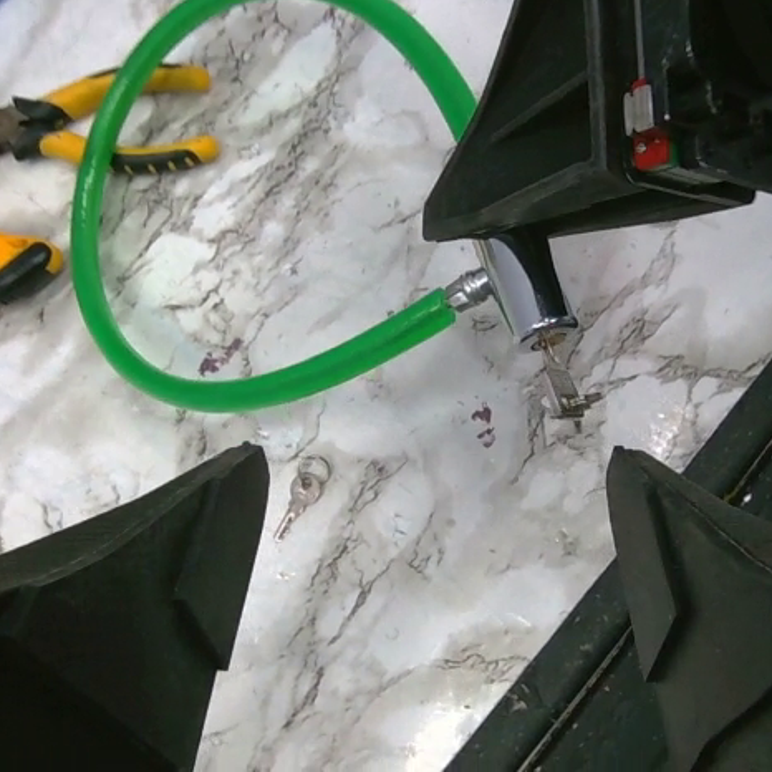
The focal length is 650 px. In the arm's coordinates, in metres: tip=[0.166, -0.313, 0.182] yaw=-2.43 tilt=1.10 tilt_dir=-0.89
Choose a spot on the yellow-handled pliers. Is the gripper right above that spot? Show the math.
Yellow-handled pliers: pixel (27, 130)
Spot straight below the gripper: (428, 500)
Gap right in the picture: about -0.201 m
Gap up in the picture: about 0.179 m
Picture right, in the arm's axes = (cos(yaw), sin(yaw)) = (cos(-2.43), sin(-2.43)) = (-0.757, -0.653)
Picture up, in the arm's axes = (-sin(yaw), cos(yaw)) = (0.653, -0.757)
Move = gap right * picture right + gap up * picture up = -0.201 * (-0.757, -0.653) + 0.179 * (0.653, -0.757) = (0.269, -0.004) m
New position = tip + move = (0.166, -0.313) + (0.269, -0.004) = (0.435, -0.317) m
Distance to move = sqrt(0.269^2 + (-0.004)^2) = 0.269 m
Lined up (within 0.02 m)? 0.269 >= 0.02, so no
